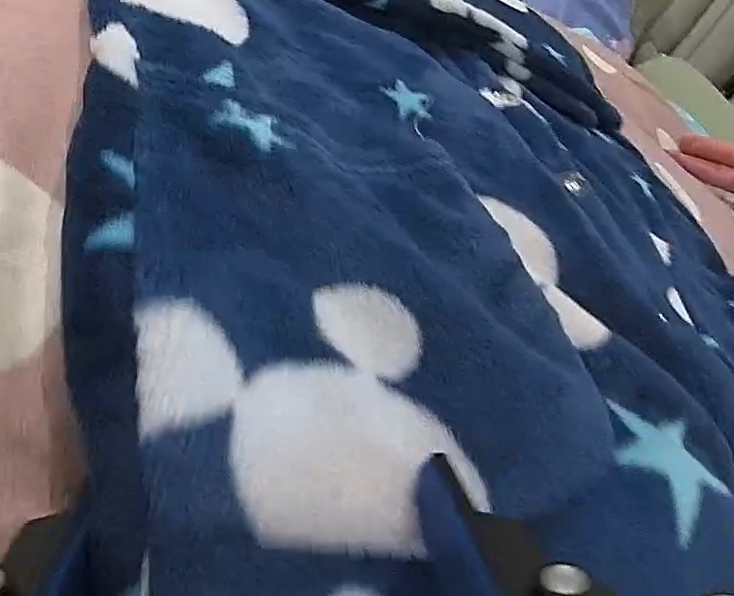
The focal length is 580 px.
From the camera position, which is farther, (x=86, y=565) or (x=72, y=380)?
(x=72, y=380)

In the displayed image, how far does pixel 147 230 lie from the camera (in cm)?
12.9

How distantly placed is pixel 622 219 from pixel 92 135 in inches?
11.14

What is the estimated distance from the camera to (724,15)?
1285mm

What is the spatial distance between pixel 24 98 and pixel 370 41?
181mm

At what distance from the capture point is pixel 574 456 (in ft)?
0.481

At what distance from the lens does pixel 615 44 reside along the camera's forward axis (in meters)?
1.236

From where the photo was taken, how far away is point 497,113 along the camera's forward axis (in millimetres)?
288

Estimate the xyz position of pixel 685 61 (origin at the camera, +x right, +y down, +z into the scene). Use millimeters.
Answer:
(953, -682, 1410)

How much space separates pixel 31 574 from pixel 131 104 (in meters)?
0.138

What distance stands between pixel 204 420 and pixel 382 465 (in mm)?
37

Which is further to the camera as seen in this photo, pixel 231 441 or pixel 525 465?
pixel 525 465

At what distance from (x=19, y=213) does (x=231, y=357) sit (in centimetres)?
8.4

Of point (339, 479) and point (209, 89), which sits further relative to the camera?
point (209, 89)

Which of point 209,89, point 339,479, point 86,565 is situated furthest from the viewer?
point 209,89

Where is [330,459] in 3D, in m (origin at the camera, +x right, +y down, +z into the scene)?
(-0.007, 0.032, 0.111)

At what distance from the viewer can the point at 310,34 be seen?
0.261 meters

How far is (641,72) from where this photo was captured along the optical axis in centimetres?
132.6

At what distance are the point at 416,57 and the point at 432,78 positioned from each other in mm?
21

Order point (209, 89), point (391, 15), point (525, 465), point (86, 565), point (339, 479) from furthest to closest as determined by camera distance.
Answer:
point (391, 15) → point (209, 89) → point (525, 465) → point (339, 479) → point (86, 565)

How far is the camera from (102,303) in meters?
0.120

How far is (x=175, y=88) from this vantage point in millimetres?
175

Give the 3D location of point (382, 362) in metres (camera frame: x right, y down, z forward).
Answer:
(0.004, 0.015, 0.137)
